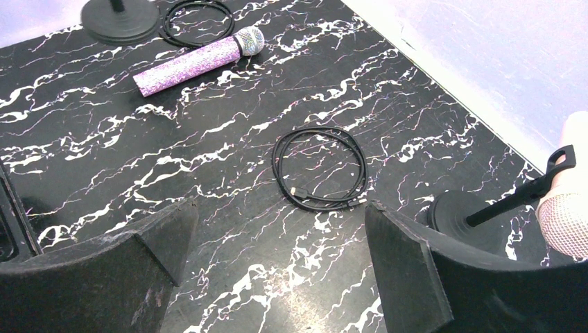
Question: Is the gripper's horizontal pixel coordinate larger or smaller than the cream microphone at [565, 222]'s, when x is measured from the right edge of the camera image?
Answer: larger

Question: If a grayscale depth render shows close things white and distant things black, which would be whiter, the cream microphone at [565, 222] or the purple glitter microphone at [197, 60]?
Answer: the cream microphone

Question: If the purple glitter microphone at [197, 60] is the target, which direction of camera turn would correct the aim, right or left?
Answer: left

Question: Would you agree or disagree that, from the camera's view, the cream microphone at [565, 222] is not on the gripper's right?
Answer: disagree

Question: If a background remover erased everything farther away than the nearer of the cream microphone at [565, 222] and the purple glitter microphone at [197, 60], would the cream microphone at [565, 222] be erased?
Answer: no

